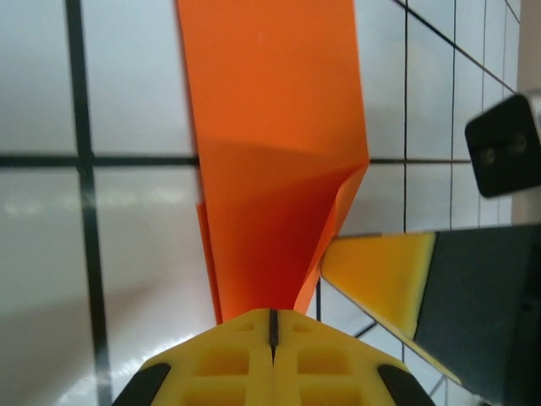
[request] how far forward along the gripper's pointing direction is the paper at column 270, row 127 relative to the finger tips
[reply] The paper at column 270, row 127: 2.6 in.
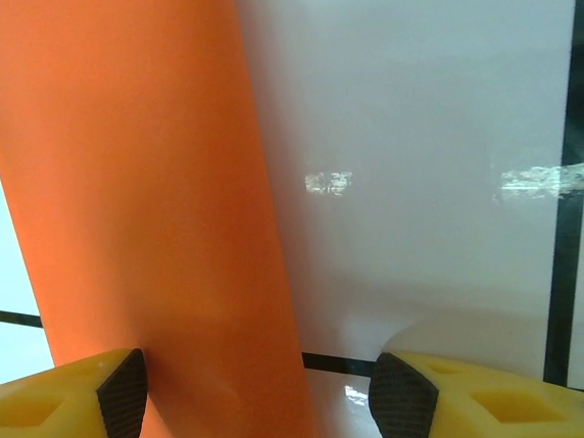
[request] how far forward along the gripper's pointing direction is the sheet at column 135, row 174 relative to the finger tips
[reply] The sheet at column 135, row 174: 0.5 in.
